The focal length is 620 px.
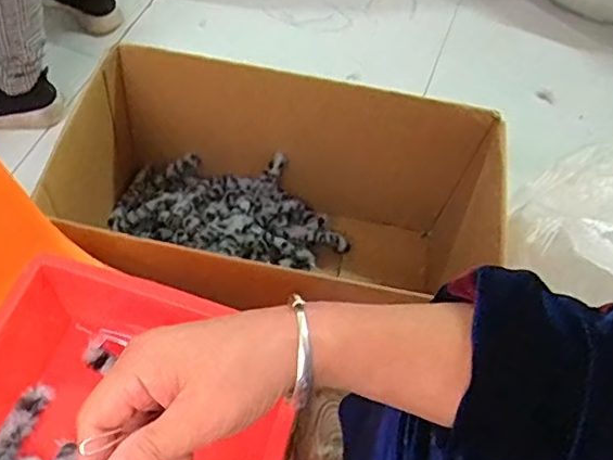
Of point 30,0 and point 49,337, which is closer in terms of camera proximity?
point 49,337

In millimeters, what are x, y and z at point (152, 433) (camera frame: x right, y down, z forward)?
(-76, 101, 299)

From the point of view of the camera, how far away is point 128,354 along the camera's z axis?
1.011ft

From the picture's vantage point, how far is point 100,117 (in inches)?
31.87

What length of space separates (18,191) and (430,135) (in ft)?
1.79

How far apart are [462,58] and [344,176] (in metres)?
0.43

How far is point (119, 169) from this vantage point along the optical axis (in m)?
0.92

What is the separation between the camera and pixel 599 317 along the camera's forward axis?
37.1 centimetres

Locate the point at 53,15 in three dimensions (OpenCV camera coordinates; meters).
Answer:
(-0.491, -0.417, 1.164)

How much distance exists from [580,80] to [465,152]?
52.7 centimetres

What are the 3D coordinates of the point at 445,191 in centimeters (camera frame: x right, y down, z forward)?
(20.3, -5.7, 94.0)

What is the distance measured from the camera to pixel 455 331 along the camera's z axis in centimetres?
35.6

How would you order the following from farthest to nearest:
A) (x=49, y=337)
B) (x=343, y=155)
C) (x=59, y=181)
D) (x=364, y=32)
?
(x=364, y=32)
(x=343, y=155)
(x=59, y=181)
(x=49, y=337)

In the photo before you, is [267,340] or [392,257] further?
[392,257]

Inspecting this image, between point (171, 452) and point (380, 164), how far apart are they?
0.69 metres

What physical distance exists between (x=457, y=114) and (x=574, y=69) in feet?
1.91

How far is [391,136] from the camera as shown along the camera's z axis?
2.874 ft

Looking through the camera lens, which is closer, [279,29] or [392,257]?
[392,257]

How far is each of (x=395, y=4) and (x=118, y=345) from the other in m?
0.97

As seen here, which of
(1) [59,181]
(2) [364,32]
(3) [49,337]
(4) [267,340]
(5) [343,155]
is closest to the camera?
(4) [267,340]

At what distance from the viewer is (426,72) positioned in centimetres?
127.5

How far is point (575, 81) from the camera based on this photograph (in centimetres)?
124.2

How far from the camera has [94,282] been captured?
48.3 centimetres
